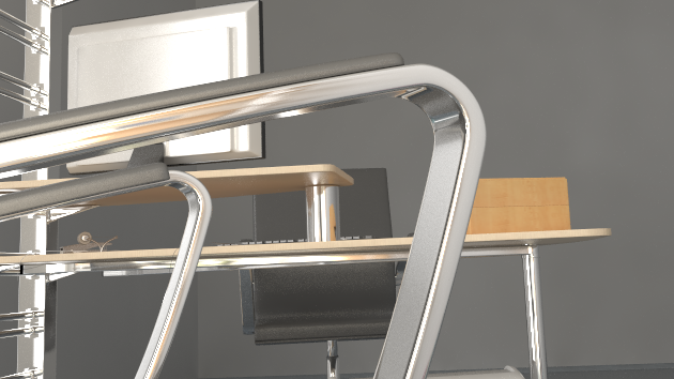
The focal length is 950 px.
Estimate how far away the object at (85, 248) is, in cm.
246.6
